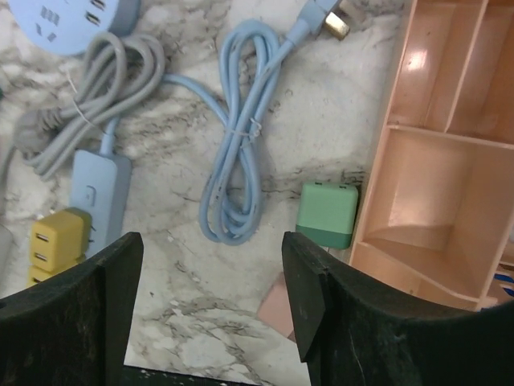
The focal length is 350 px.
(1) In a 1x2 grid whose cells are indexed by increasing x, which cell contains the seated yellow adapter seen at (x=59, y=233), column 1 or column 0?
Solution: column 0
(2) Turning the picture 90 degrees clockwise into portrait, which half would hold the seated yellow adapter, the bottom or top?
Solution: top
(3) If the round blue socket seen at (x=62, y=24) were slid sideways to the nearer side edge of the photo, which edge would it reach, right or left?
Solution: left
